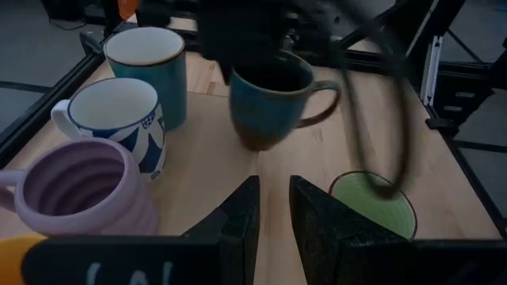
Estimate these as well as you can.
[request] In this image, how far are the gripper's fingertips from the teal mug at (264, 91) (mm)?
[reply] ~174 millimeters
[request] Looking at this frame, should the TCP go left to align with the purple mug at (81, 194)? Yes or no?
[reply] Yes
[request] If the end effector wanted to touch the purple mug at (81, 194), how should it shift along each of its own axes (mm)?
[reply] 174 millimeters left / 70 millimeters down / 111 millimeters forward
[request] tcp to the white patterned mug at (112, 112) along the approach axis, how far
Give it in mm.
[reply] ~141 millimeters
